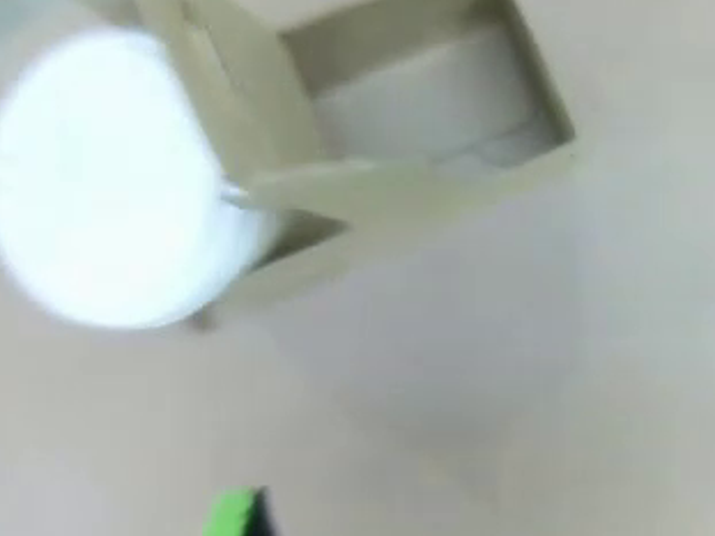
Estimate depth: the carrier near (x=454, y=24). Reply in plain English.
That's 0.368 m.
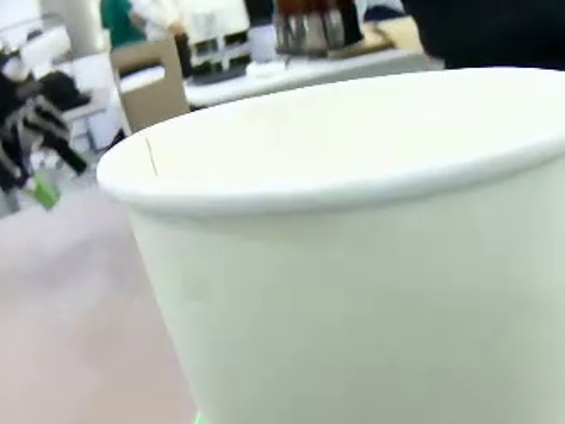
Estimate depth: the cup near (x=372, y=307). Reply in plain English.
That's 0.072 m.
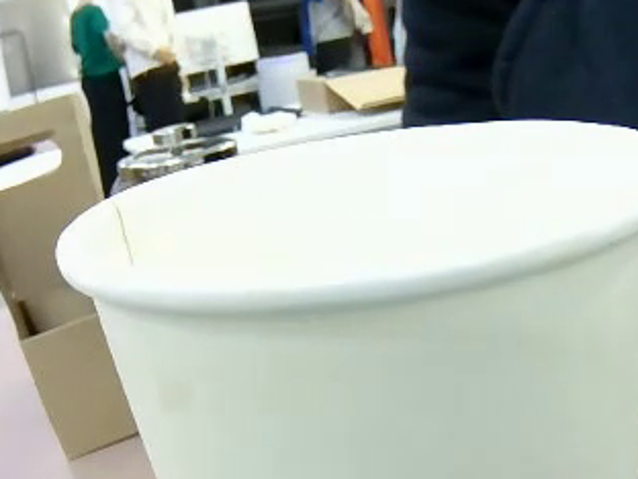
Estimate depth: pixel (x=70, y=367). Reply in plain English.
That's 0.458 m.
